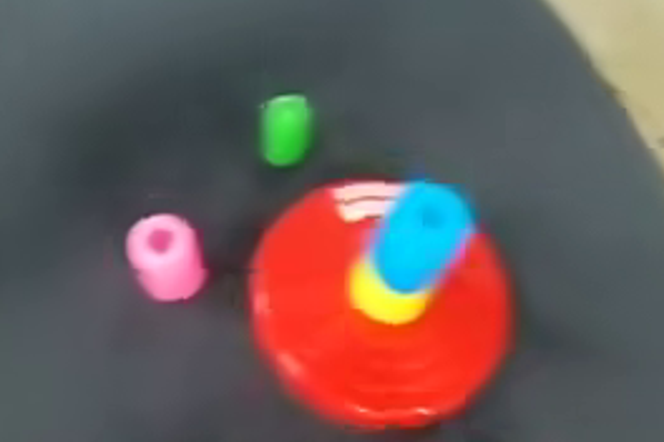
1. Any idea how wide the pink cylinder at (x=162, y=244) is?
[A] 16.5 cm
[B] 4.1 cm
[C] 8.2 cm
[B] 4.1 cm
